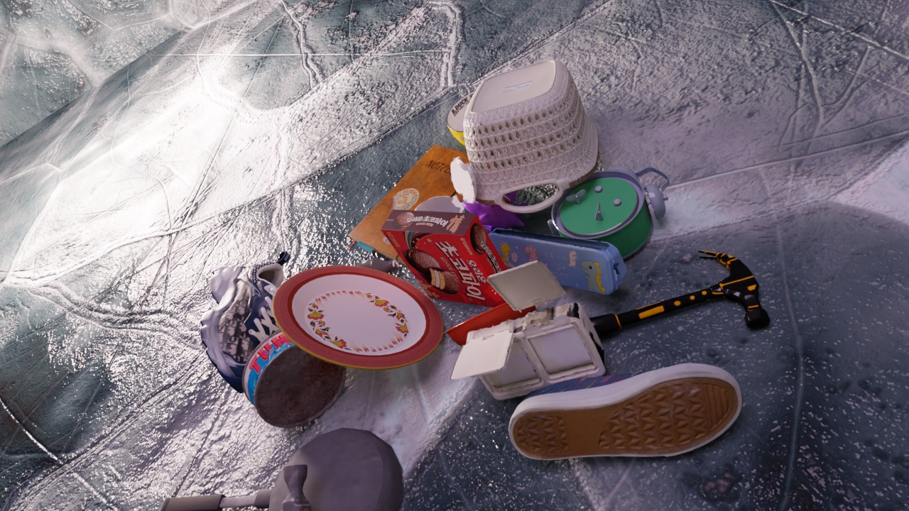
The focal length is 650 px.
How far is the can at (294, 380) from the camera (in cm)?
86.6
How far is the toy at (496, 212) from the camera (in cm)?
97.5
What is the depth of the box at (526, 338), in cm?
71.0
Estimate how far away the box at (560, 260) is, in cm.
84.1
